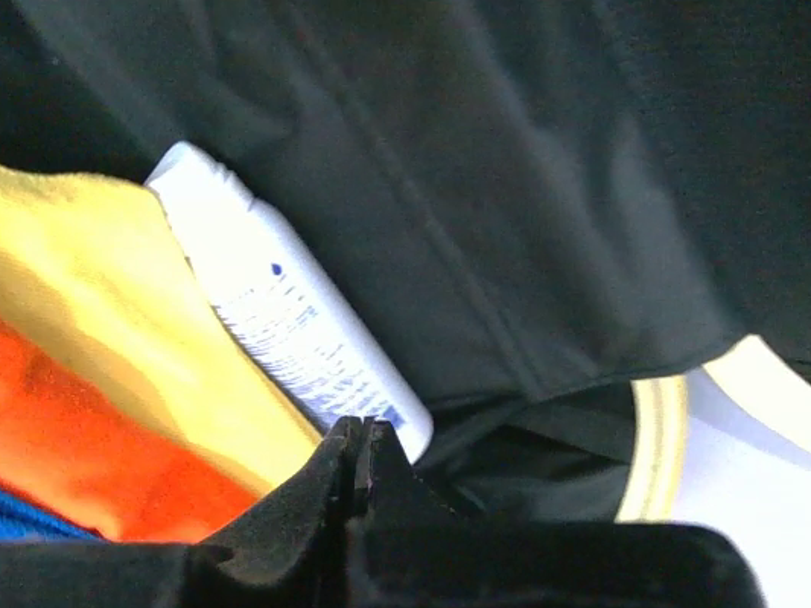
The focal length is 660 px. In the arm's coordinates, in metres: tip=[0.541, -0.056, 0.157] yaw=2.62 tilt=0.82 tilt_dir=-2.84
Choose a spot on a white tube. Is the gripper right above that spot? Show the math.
White tube: pixel (286, 315)
Where the gripper would land: (211, 341)
Error right in the picture ≈ 0.030 m
Error up in the picture ≈ 0.004 m
Picture right, in the arm's axes = (cos(yaw), sin(yaw)) = (cos(2.62), sin(2.62)) = (-0.867, 0.498)
Picture up, in the arm's axes = (-sin(yaw), cos(yaw)) = (-0.498, -0.867)
Move = error right × picture right + error up × picture up = 0.030 × (-0.867, 0.498) + 0.004 × (-0.498, -0.867) = (-0.028, 0.011) m
Target = tip + move = (0.541, -0.056) + (-0.028, 0.011) = (0.513, -0.045) m
Length of the move = √((-0.028)² + 0.011²) = 0.030 m
Lined up (within 0.02 m)? 0.030 ≥ 0.02, so no
